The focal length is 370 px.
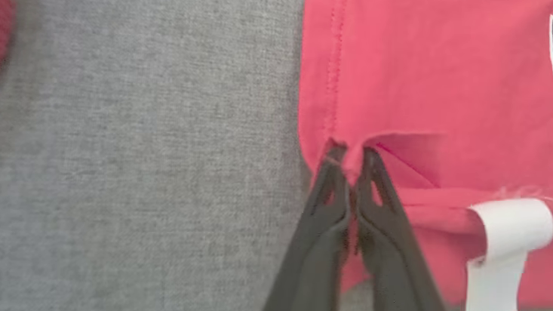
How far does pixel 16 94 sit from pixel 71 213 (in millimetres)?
39

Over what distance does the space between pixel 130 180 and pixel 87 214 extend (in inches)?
0.59

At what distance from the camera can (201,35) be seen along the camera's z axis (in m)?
0.14

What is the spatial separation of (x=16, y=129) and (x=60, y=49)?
27mm

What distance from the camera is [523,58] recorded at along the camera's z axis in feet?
0.53

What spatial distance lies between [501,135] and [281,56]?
10.5 centimetres

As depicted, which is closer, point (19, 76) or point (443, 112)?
point (19, 76)

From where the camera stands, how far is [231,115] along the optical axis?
0.439 ft

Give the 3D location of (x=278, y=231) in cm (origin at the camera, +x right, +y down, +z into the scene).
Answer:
(0.1, 2.6, 13.3)

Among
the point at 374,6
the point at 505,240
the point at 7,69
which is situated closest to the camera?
the point at 505,240

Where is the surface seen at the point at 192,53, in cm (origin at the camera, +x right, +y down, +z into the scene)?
(-2.9, -3.6, 13.4)

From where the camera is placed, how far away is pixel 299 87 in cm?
14.0

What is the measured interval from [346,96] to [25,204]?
104 mm

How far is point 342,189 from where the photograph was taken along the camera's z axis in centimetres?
8.5

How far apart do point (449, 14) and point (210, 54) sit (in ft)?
0.36

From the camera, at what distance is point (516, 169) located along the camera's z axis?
152mm

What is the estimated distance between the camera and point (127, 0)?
132mm

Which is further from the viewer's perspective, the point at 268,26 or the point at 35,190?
the point at 268,26

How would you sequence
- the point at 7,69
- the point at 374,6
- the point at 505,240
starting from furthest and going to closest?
the point at 374,6 → the point at 7,69 → the point at 505,240

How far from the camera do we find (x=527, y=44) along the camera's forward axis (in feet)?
0.54

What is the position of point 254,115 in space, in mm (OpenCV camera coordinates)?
(-7, -14, 135)

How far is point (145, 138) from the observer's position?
0.419 feet

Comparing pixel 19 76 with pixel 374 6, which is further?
pixel 374 6
